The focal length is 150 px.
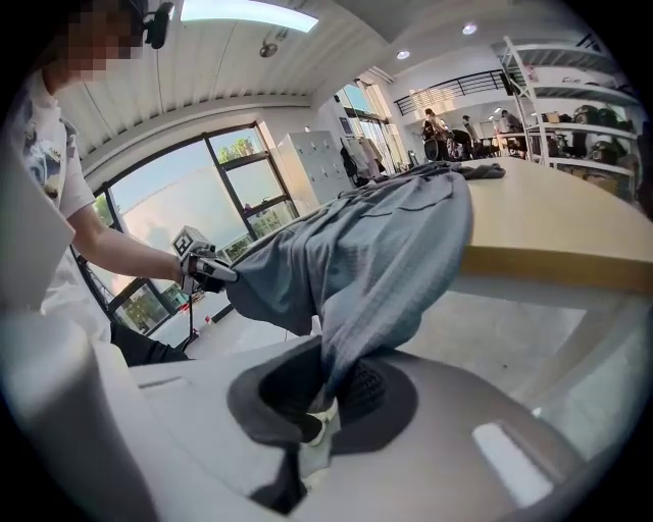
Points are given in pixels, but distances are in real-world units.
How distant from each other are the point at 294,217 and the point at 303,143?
1.320m

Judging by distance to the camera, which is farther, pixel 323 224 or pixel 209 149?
pixel 209 149

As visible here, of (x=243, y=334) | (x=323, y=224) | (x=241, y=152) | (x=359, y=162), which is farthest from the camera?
(x=359, y=162)

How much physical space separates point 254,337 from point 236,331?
0.344 metres

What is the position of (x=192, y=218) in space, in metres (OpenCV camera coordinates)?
(-1.968, -0.624, 1.758)

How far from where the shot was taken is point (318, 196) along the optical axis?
7.393 ft

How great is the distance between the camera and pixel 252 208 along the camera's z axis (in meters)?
2.283

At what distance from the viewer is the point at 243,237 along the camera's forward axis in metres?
2.267

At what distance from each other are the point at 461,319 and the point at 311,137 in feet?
9.474

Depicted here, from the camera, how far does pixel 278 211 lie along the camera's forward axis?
2.650 meters

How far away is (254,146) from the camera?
7.178 feet

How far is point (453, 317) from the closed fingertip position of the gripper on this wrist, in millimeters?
1018

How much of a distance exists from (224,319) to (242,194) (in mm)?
1905

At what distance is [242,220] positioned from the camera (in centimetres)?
220.9

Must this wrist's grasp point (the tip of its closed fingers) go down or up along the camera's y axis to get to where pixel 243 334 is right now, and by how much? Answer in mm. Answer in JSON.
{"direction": "down", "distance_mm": 703}

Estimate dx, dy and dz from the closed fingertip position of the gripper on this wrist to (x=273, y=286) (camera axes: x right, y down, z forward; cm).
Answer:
(-11.8, 0.5, 23.3)

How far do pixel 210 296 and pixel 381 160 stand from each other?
4370mm

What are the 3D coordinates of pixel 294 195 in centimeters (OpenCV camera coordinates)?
(-59.8, -117.7, 256.4)

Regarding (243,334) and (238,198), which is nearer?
(243,334)

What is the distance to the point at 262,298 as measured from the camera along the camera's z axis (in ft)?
1.133

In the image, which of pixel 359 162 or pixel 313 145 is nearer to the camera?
pixel 313 145

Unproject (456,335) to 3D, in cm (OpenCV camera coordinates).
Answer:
(70.1, 40.7, 64.6)

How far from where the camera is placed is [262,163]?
230.1 cm

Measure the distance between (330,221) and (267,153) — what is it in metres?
2.935

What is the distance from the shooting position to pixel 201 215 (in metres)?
1.833

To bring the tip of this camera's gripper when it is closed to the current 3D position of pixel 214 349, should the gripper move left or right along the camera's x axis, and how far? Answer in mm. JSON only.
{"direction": "left", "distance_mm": 1208}

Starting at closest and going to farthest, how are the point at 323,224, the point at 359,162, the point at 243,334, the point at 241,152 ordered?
the point at 323,224 < the point at 243,334 < the point at 241,152 < the point at 359,162
